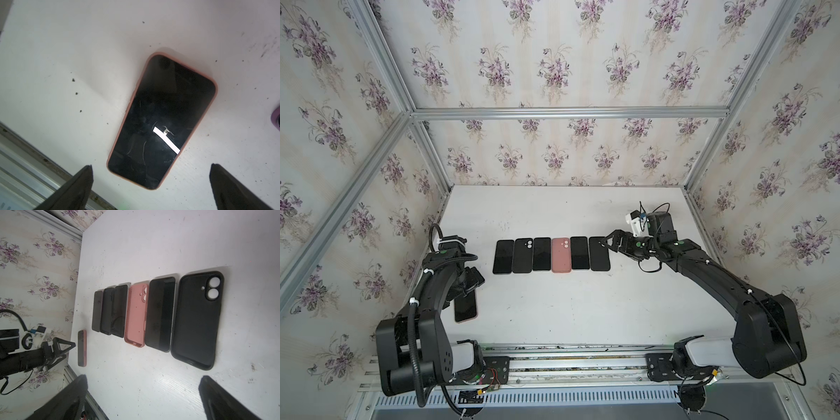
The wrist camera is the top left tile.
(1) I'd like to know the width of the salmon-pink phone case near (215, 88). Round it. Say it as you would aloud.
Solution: seven centimetres
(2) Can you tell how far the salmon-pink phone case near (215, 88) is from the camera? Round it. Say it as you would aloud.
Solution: eleven centimetres
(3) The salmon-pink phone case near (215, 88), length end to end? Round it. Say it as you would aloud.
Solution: fifteen centimetres
